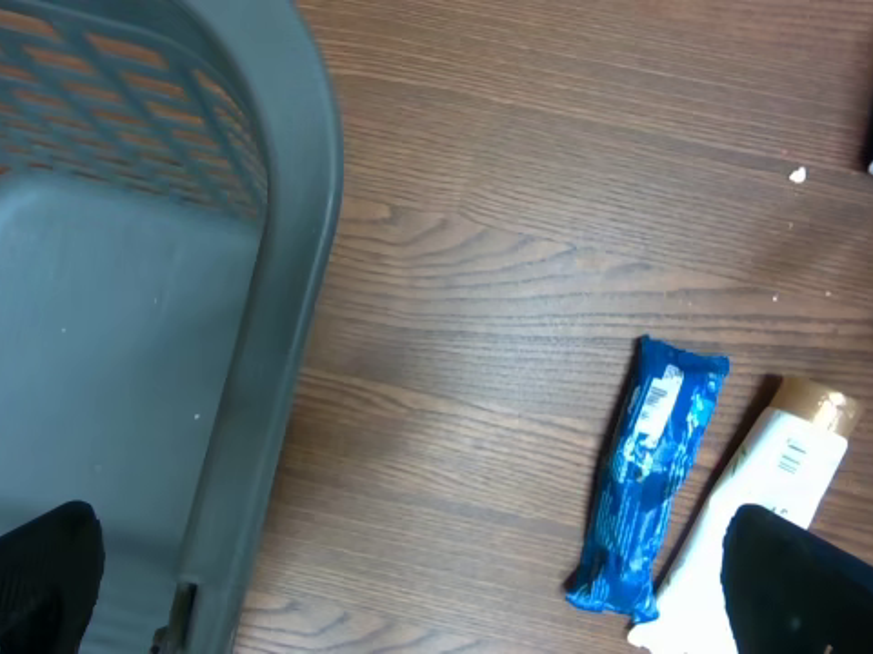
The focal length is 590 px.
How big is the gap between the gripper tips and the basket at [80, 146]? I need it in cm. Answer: 32.2
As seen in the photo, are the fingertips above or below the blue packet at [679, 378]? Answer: Below.
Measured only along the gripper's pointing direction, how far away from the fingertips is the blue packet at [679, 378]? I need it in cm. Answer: 26.1
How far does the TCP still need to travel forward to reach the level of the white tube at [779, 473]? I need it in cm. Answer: 22.5
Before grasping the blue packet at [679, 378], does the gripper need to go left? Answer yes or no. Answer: No.
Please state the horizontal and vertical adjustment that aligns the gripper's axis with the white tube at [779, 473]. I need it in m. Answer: 0.239 to the right, 0.175 down
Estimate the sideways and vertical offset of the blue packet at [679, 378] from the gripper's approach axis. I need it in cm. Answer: 18.0 to the right, 12.7 down
